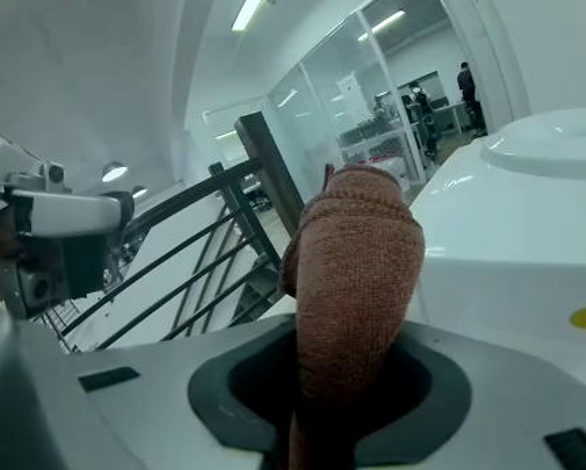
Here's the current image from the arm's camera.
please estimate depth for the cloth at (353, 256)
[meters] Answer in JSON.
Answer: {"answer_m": 0.07}
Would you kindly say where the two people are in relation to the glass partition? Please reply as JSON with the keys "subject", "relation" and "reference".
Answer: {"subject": "two people", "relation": "next to", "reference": "glass partition"}
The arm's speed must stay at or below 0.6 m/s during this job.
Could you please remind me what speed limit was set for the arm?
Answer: The arm's speed limit is 0.6 m/s.
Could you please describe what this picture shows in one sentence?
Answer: A tilted wide-angle view shows a brown cloth upright in front of the camera, with a dark railing on the left, a smooth white surface on the right, and people in a glass-partitioned room behind.
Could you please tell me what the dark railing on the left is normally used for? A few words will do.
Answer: Keeping people from falling
